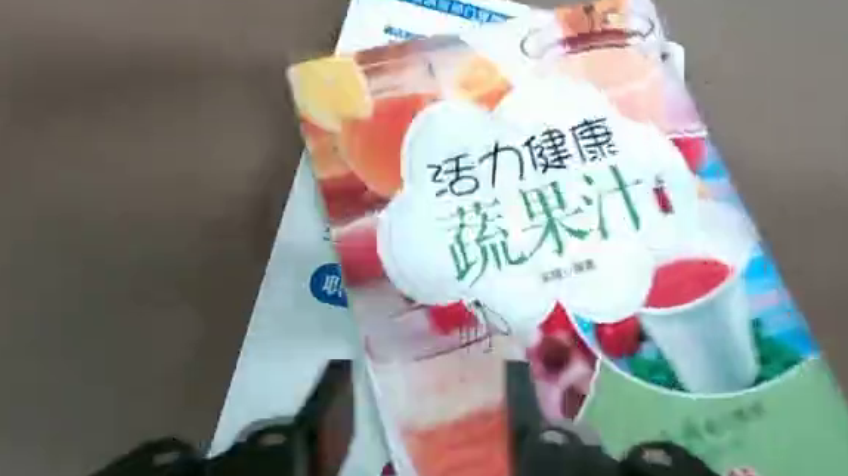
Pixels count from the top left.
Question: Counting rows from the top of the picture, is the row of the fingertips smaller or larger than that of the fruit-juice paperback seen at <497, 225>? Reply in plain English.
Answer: The row number is larger for the fingertips.

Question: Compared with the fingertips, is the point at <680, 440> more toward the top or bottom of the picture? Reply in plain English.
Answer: The point at <680, 440> is nearer the bottom of the picture than the fingertips.

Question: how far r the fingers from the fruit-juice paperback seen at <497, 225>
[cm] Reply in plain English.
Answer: The gap from the gripper tips to the fruit-juice paperback seen at <497, 225> is around 10.4 cm.

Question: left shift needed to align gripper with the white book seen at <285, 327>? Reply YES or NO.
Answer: YES.

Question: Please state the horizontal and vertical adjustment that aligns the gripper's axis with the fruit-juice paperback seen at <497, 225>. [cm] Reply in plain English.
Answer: The sideways and vertical offset from the gripper's axis to the fruit-juice paperback seen at <497, 225> is 2.2 cm right and 2.8 cm up.

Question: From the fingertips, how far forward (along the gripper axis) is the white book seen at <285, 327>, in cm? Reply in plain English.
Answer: The white book seen at <285, 327> lies ahead of the gripper tips, along the gripper axis, by 6.9 cm.

